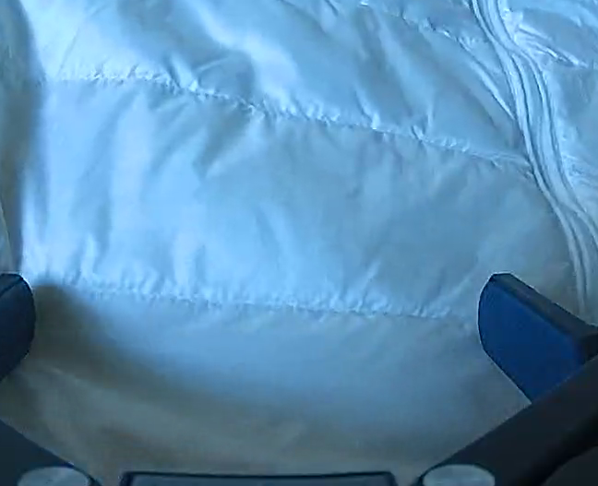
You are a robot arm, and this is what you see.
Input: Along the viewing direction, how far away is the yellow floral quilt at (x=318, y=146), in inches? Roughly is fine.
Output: No yellow floral quilt visible
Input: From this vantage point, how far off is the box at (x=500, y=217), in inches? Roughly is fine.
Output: Box not found
Input: What's the range from the camera to pixel (x=364, y=208), in inches? Roughly is fine.
Output: About 7 in
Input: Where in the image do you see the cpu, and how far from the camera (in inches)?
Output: No cpu in this image
